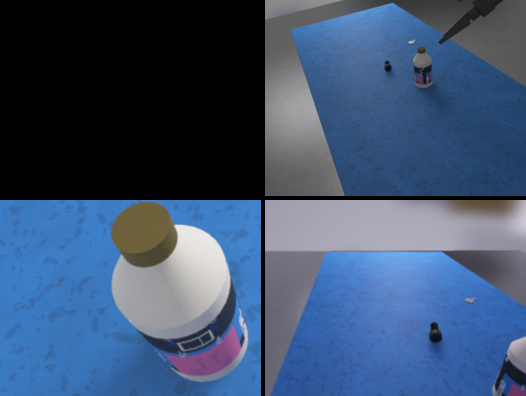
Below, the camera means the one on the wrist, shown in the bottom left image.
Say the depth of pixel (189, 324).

About 22.0cm

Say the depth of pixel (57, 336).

About 37.3cm

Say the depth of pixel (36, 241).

About 43.5cm

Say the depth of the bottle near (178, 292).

About 21.1cm

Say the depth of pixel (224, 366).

About 28.9cm

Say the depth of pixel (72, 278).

About 39.6cm

